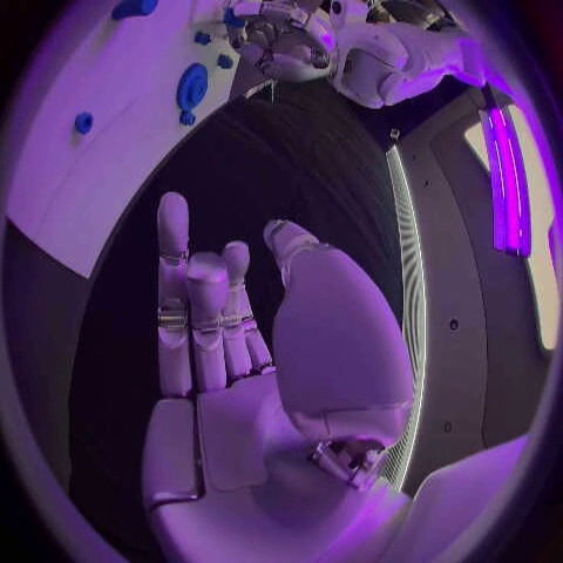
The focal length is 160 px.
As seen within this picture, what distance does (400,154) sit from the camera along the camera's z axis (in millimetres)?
2029

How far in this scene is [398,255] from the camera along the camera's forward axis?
5.612 ft

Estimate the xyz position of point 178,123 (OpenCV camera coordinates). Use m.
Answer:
(-0.158, -0.203, 0.177)

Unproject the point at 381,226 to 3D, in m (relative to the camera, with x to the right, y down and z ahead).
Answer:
(1.225, -0.510, 1.582)

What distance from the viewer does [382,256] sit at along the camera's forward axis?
1473mm

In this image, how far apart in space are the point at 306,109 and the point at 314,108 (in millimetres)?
222

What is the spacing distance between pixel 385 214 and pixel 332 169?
0.99 m

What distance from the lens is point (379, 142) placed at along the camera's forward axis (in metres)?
2.22

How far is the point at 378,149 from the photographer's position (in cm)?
222.5

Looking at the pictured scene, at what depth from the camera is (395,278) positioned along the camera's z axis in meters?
1.57

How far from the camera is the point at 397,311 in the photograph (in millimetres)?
1463

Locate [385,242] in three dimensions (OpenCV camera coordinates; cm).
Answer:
(124.7, -36.1, 156.3)

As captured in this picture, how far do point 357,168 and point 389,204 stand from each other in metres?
0.78

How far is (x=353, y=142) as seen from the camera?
1736 millimetres

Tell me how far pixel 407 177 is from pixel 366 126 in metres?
1.10

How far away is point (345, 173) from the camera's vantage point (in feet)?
4.63
